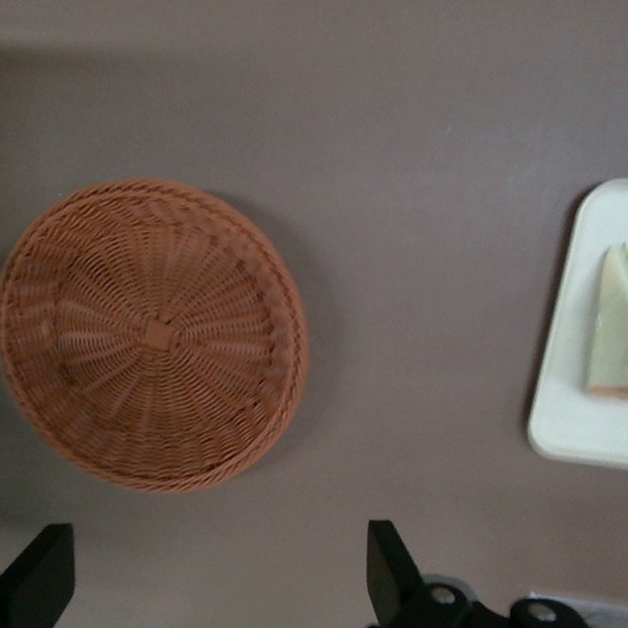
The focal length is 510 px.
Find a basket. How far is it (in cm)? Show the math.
Position in the image: (153, 329)
Endpoints: (152, 180), (152, 490)
Span in pixels = 490 - 180 = 310 px
Real span ~ 29.1 cm
Depth = focal length * real span / span in pixels = 510 * 29.1 / 310 = 47.9 cm
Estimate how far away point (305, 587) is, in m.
0.56
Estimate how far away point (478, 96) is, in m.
0.45
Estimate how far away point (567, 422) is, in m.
0.50
